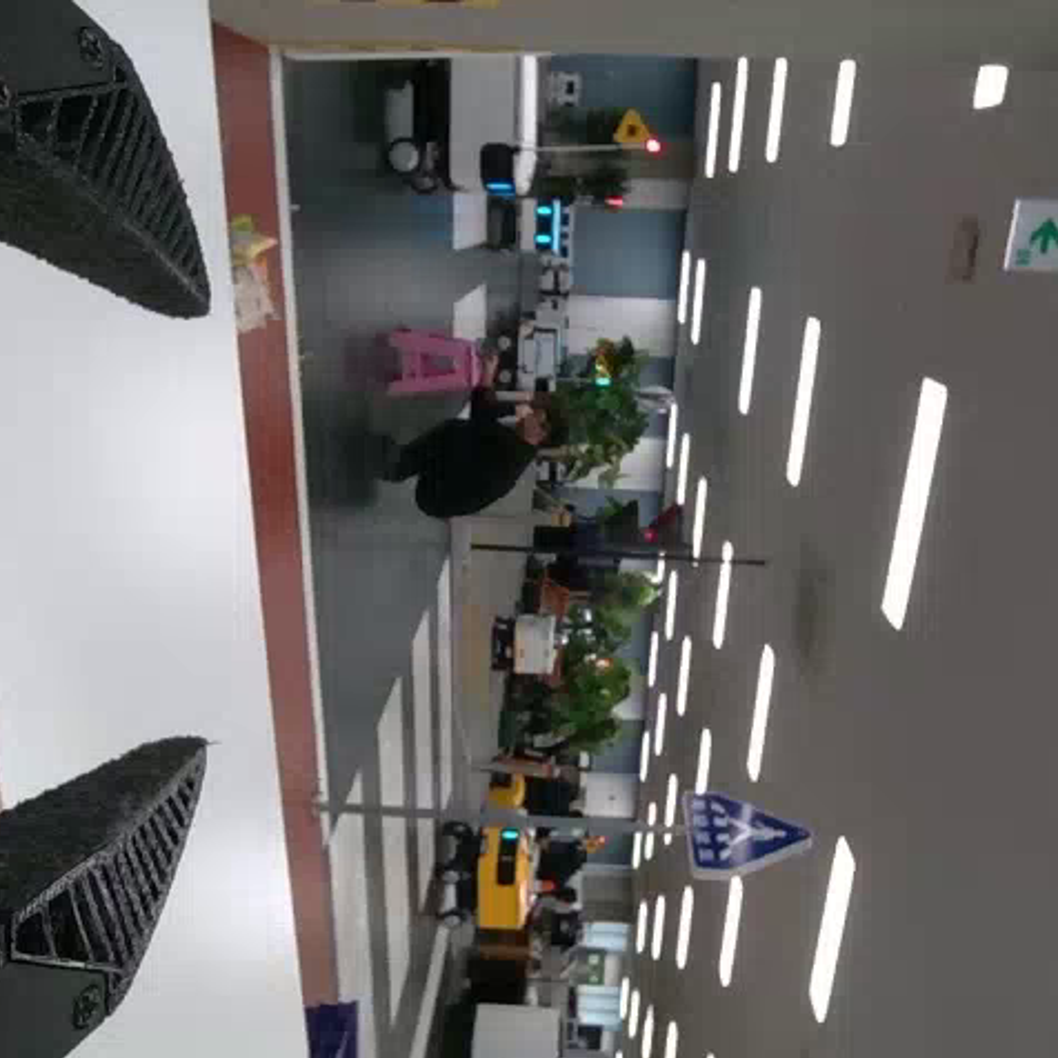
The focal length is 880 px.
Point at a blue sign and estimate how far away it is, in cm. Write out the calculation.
Location: (736, 839)
Opposite edges: (685, 836), (810, 836)
Size in the image = 810 − 685 = 125 px
Actual size ≈ 49.6 cm
Depth = focal length × actual size ÷ size in the image = 880 × 49.6 ÷ 125 = 349.2 cm
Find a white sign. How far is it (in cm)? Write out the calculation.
Location: (1047, 227)
Opposite edges: (1043, 269), (1047, 201)
Size in the image = √((1047 − 1043)² + (269 − 201)²) = 68 px
Actual size ≈ 21.8 cm
Depth = focal length × actual size ÷ size in the image = 880 × 21.8 ÷ 68 = 282.1 cm
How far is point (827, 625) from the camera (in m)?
5.835
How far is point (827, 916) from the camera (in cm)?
537.8
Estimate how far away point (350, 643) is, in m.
4.136
